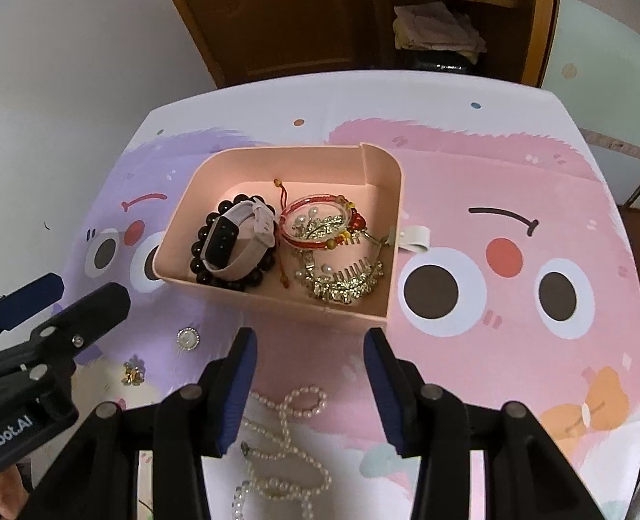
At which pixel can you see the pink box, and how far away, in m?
[394, 235], 0.187 m

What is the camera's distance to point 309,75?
0.355m

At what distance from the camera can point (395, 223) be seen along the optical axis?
0.610 ft

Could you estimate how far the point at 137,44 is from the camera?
74.8 centimetres

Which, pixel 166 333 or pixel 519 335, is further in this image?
pixel 166 333

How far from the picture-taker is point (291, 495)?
0.502 feet

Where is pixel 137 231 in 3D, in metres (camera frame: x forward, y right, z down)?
(0.287, -0.205, -0.032)

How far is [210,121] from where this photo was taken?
0.349 meters

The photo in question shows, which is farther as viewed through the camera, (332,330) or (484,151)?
(484,151)

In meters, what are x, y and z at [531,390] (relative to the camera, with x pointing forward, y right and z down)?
(0.155, 0.150, 0.091)

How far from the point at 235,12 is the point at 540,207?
141.3 cm

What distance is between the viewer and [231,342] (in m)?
0.213

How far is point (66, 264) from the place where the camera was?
0.973 ft

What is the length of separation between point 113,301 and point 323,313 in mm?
112

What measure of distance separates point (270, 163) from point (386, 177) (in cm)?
10.1

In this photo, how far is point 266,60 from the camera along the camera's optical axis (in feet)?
3.965

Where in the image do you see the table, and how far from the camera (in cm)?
[527, 351], 16.8 cm

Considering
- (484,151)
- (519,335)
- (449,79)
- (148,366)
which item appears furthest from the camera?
(449,79)

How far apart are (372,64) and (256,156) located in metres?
1.288
